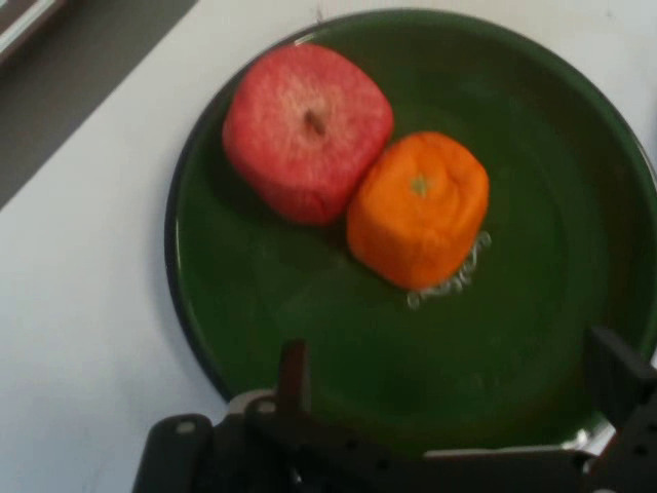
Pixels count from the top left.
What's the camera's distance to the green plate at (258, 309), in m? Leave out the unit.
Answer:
0.283
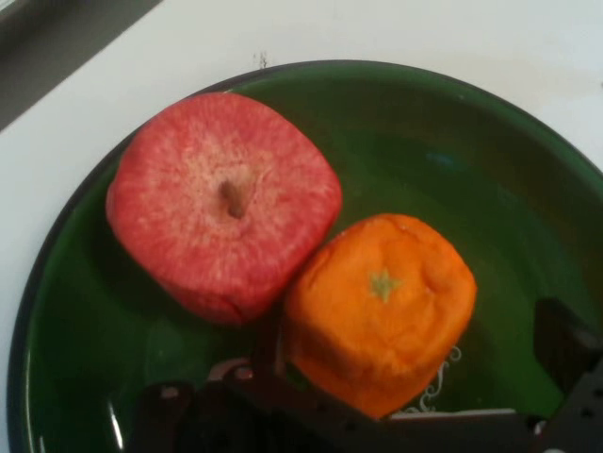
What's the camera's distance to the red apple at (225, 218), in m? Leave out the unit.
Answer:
0.170
